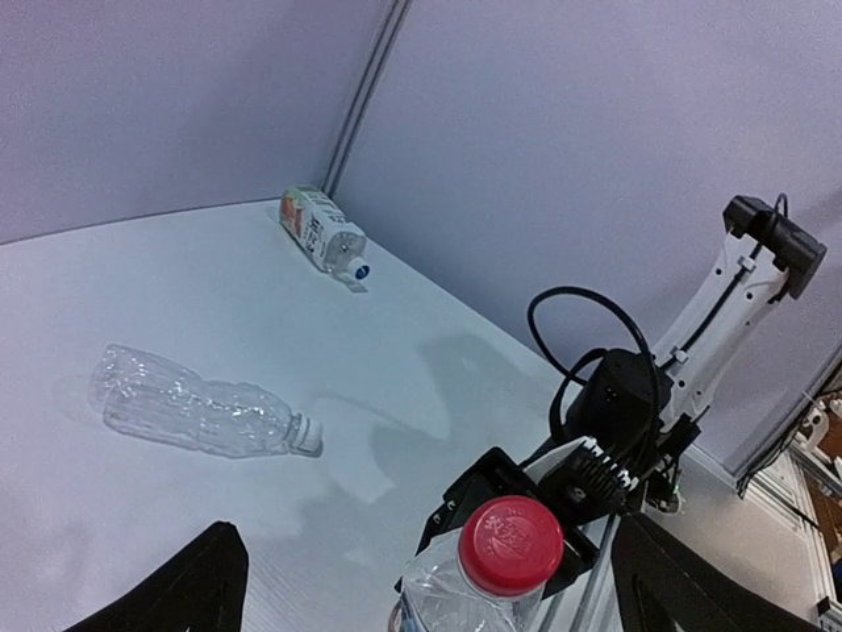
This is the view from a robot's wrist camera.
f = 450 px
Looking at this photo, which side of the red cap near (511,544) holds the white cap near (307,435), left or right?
Left
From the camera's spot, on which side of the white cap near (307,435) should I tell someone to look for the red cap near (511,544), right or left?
Right
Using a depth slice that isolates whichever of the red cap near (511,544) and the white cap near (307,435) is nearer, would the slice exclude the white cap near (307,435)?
Yes
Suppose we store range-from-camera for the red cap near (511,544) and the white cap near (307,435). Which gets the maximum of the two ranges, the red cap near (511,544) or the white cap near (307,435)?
The white cap
